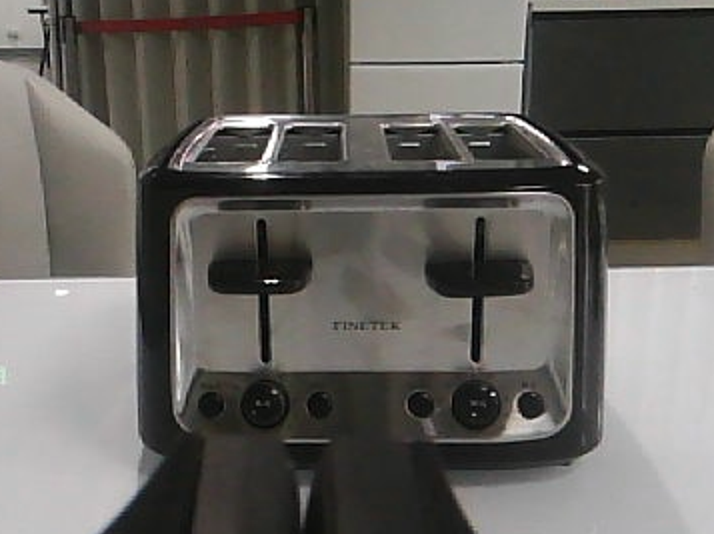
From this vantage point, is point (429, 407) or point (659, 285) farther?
point (659, 285)

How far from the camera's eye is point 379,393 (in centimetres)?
53.5

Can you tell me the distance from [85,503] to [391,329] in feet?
0.63

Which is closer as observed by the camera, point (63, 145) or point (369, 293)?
point (369, 293)

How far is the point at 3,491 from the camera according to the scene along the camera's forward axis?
1.770 feet

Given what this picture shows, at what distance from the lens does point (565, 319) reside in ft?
1.73

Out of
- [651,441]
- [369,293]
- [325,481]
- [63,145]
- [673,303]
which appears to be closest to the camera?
[325,481]

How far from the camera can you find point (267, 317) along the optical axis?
20.72 inches

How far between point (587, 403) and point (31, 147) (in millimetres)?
1282

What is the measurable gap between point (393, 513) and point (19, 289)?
0.86m

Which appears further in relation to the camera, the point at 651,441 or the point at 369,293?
the point at 651,441

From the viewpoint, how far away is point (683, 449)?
0.59 meters

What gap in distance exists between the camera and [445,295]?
503 millimetres

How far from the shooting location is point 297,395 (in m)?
0.54

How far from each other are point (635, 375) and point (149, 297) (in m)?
0.36

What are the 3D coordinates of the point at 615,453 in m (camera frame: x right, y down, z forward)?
(0.152, 0.110, 0.588)

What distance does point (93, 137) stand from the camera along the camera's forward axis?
1.62m

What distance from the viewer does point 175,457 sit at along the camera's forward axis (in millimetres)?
108

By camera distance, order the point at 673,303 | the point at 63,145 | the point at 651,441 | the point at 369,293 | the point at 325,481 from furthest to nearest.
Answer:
the point at 63,145, the point at 673,303, the point at 651,441, the point at 369,293, the point at 325,481

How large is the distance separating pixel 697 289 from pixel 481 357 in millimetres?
426

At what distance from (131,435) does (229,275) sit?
0.522 ft

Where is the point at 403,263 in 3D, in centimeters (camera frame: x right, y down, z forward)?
(2.4, -0.2, 52.1)

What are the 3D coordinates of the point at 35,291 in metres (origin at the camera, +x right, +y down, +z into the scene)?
(-0.297, 0.022, 0.892)
